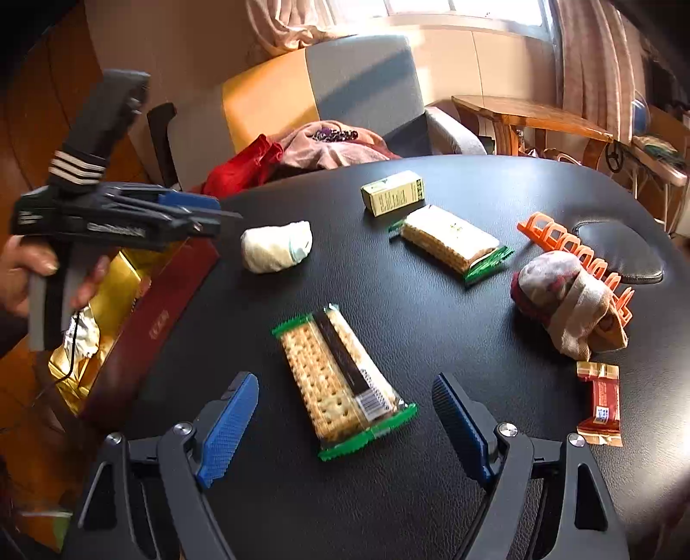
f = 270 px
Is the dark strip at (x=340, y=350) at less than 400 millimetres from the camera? Yes.
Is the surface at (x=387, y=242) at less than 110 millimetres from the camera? No.
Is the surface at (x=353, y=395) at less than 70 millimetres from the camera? No.
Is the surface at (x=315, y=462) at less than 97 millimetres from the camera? No.
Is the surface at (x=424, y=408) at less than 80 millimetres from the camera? No.
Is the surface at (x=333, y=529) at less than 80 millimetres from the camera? No.
